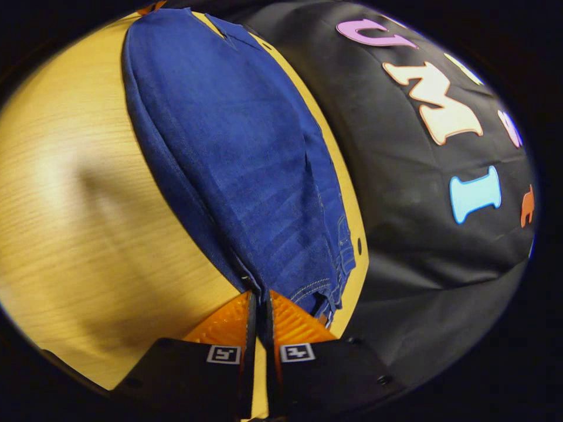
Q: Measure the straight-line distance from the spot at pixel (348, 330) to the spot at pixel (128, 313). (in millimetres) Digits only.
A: 870
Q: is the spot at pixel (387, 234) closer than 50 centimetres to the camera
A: Nope.
